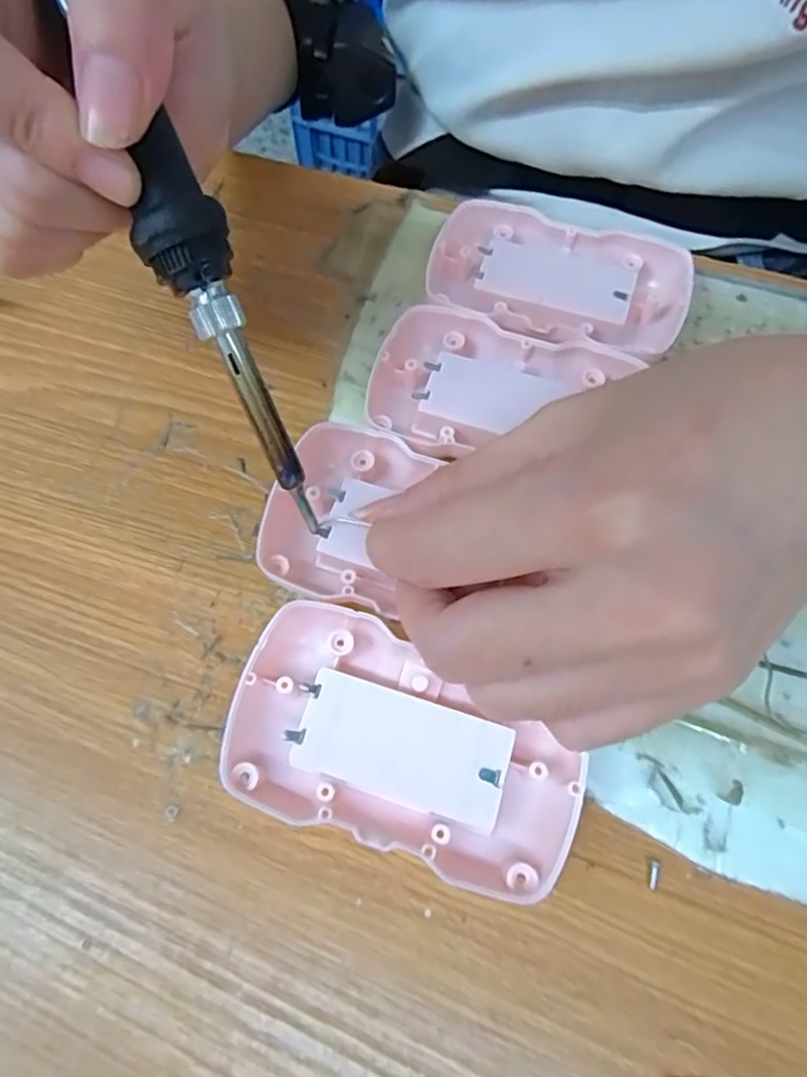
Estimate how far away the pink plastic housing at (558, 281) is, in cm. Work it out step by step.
Opposite edges: (432, 249), (688, 311)
True span ≈ 9.6 cm
Span in the image = sqrt((688 - 432)^2 + (311 - 249)^2) = 263 px
Focal length ≈ 620 px
Distance from the camera = focal length * true span / span in the image = 620 * 9.6 / 263 = 22.6 cm
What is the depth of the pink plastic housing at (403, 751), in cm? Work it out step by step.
Opposite edges: (237, 684), (581, 814)
True span ≈ 9.8 cm
Span in the image = sqrt((581 - 237)^2 + (814 - 684)^2) = 368 px
Distance from the camera = focal length * true span / span in the image = 620 * 9.8 / 368 = 16.5 cm
